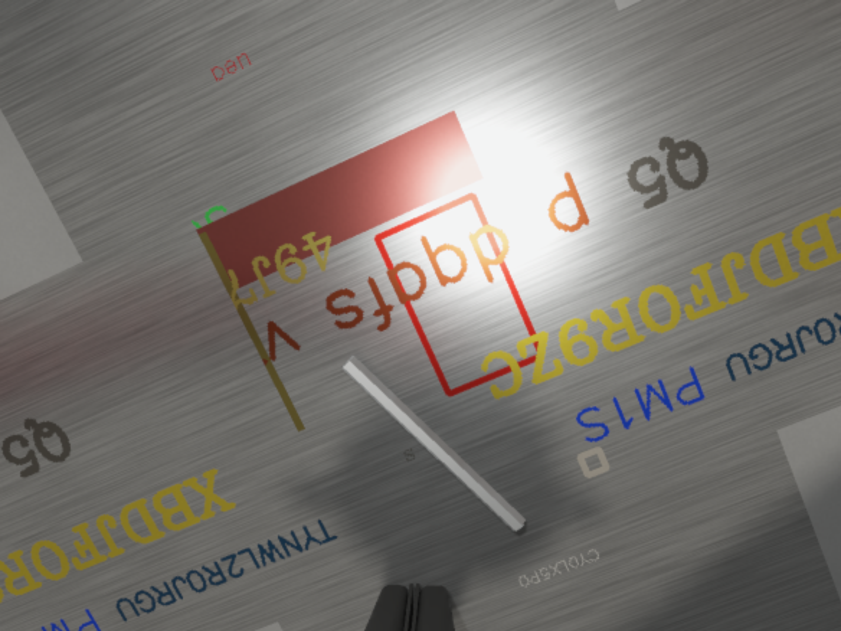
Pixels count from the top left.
up or down in the cam view to aim at the driver bit at pixel (432, 442) Answer: up
up or down in the cam view to aim at point (62, 128) Answer: up
up or down in the cam view to aim at point (72, 370) Answer: up
